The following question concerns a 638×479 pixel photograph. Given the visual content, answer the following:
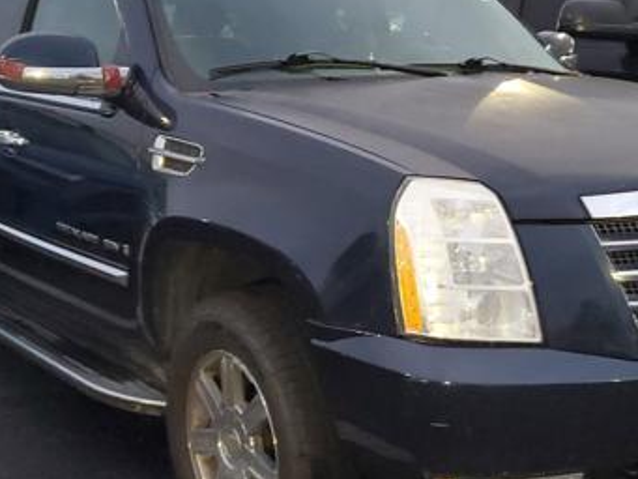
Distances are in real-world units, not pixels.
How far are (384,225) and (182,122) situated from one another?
92cm

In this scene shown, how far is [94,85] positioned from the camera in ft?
11.3

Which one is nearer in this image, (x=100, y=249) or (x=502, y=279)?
(x=502, y=279)

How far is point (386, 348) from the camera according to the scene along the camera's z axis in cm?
245

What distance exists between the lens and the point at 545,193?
248 cm

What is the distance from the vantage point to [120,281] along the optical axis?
11.4 feet

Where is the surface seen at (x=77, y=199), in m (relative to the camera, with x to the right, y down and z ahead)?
(-0.79, -0.13, 3.65)

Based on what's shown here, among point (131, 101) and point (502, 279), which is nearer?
point (502, 279)

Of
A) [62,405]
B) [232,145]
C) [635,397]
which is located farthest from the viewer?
[62,405]

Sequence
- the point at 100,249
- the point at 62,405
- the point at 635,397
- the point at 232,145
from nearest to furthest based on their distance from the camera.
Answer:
the point at 635,397 → the point at 232,145 → the point at 100,249 → the point at 62,405

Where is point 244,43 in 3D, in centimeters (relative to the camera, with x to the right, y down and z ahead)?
(-24, -63, 358)

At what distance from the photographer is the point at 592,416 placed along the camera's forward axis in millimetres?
2375

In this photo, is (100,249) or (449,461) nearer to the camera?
(449,461)

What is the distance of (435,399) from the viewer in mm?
2369

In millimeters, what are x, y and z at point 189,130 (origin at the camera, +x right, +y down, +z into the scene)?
(-364, -309, 3142)

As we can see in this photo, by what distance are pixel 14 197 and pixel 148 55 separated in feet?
3.22

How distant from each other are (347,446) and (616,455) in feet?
2.05

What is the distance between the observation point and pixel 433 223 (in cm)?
248

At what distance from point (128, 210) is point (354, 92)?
772 millimetres

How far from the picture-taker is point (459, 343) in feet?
7.91

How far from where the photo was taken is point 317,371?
2.64 m

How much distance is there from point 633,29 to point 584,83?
77.2 inches

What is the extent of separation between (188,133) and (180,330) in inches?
23.7
